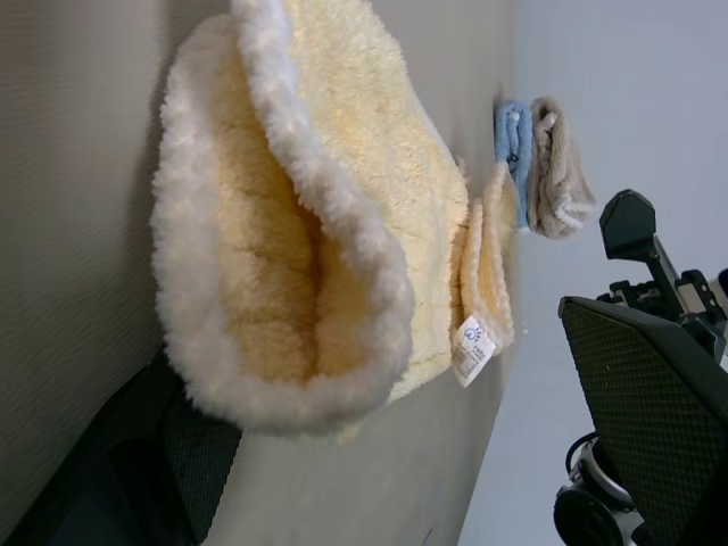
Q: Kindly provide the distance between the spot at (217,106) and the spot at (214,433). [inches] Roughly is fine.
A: 2in
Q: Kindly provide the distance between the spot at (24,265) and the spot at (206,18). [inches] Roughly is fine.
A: 2in
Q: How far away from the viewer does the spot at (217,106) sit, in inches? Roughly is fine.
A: 3in
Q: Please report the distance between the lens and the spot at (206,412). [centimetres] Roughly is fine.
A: 6cm
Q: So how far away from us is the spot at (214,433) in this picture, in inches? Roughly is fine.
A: 3in
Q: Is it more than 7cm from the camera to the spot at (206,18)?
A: yep
